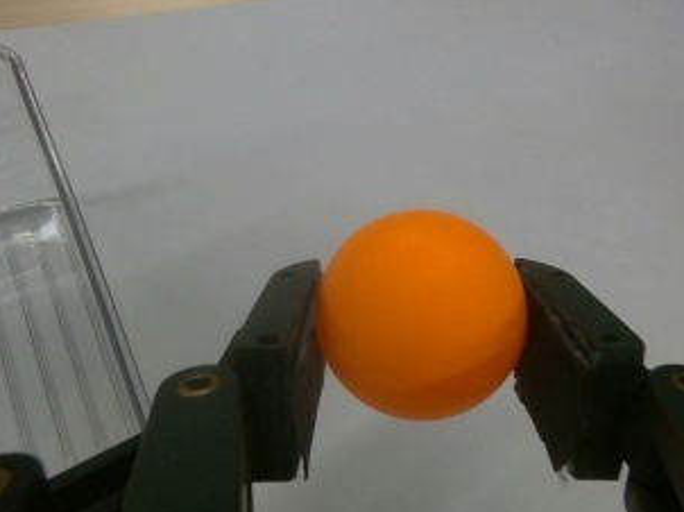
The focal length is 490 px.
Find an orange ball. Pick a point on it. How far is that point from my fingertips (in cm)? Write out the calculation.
Where the fingertips would meet: at (411, 302), depth ≈ 11.4 cm
Orange ball: at (424, 313), depth ≈ 7.7 cm
Ahead = object depth − fingertip depth = 7.7 − 11.4 = -3.7 cm
Right of the fingertips ≈ -0.1 cm
Down from the fingertips ≈ -0.1 cm
Distance = √(ahead² + right² + down²) = √((-3.7)² + (-0.1)² + (-0.1)²) = 3.7 cm
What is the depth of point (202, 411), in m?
0.063
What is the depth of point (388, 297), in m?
0.079
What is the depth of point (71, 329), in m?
0.185
